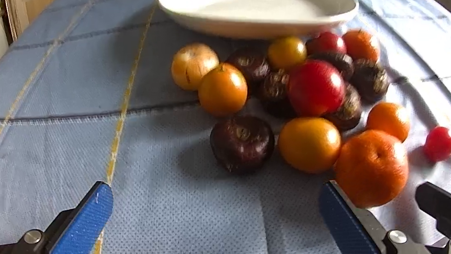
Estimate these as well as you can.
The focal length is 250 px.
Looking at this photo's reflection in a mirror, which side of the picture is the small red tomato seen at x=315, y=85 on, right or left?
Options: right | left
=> left
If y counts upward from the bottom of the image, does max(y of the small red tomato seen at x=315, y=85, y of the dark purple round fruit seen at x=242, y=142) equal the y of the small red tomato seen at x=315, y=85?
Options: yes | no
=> yes
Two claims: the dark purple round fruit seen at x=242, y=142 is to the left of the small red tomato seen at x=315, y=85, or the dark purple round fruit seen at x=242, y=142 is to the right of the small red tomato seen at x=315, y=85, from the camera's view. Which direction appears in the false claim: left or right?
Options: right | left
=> right
